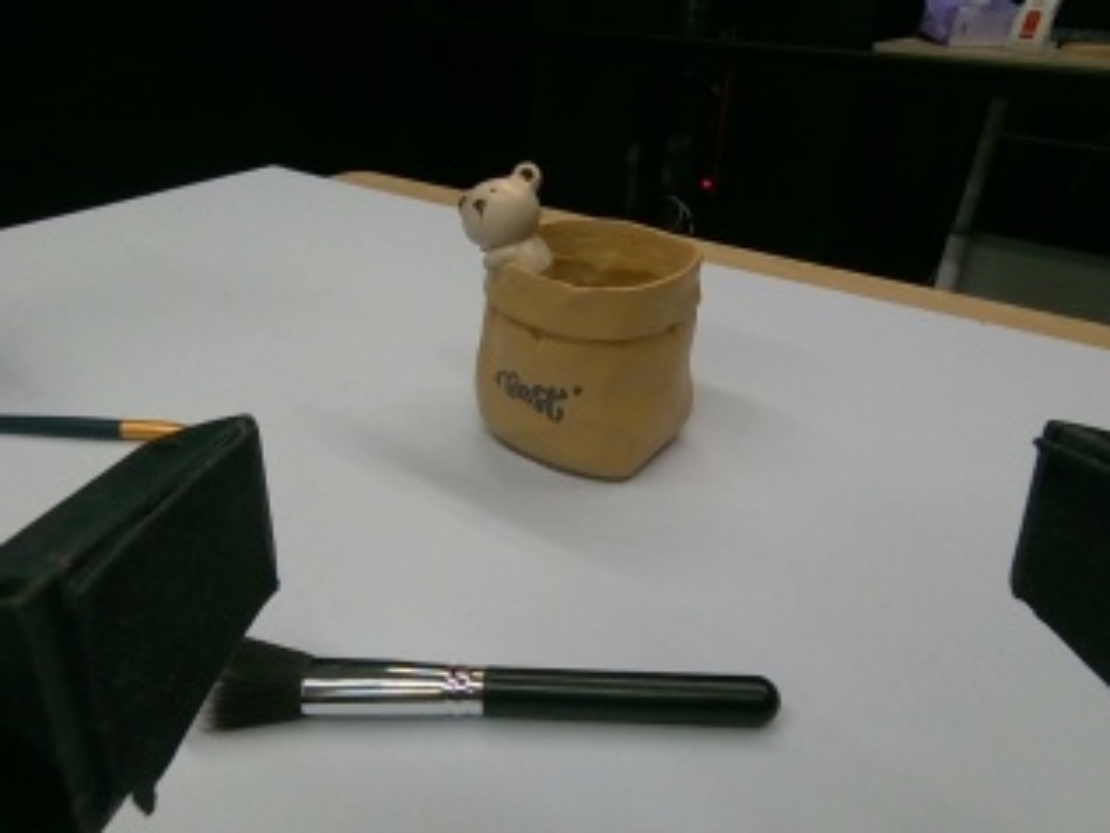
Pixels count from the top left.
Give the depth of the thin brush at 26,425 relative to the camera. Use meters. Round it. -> Looks like 0.31 meters.
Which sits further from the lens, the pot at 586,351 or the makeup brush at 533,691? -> It's the pot.
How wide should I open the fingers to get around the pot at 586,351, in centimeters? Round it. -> Around 7 centimeters across.
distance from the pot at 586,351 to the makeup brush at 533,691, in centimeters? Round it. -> I'd say 11 centimeters.
